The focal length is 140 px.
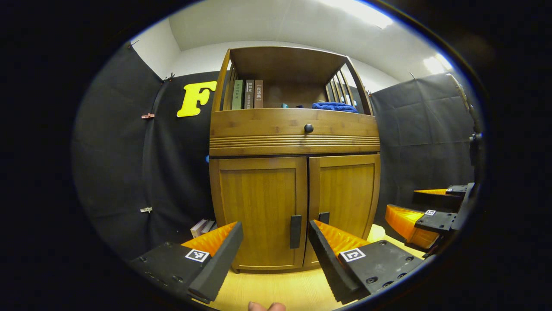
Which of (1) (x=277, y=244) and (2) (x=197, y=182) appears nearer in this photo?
(1) (x=277, y=244)

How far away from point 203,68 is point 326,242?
1325mm

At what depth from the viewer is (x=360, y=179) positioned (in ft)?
1.223

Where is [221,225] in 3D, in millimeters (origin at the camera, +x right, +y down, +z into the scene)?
(-166, 236, 358)

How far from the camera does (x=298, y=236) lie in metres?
0.339

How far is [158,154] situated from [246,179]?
0.773 metres

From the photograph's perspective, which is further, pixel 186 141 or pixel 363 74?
pixel 363 74

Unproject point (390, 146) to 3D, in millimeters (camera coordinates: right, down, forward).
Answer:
(1019, -123, 903)

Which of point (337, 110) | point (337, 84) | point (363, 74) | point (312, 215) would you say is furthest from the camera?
point (363, 74)

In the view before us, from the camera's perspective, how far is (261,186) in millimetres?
372

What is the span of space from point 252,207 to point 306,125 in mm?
301

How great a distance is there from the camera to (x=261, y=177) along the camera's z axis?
0.372 meters

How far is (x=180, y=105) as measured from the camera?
717 millimetres

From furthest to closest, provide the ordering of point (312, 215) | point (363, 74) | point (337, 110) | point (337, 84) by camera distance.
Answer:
point (363, 74) → point (337, 84) → point (337, 110) → point (312, 215)

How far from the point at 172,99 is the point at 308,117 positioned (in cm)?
96.0

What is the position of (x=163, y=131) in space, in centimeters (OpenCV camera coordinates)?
(-75.7, -20.9, 68.6)

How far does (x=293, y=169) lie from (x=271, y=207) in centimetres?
14.1

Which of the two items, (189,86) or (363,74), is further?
(363,74)

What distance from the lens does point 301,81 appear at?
74.5 cm

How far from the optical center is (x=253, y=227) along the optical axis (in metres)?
0.369

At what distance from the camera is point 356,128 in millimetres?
377

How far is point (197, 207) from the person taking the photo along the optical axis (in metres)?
0.751

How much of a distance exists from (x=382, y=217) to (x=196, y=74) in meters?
2.074
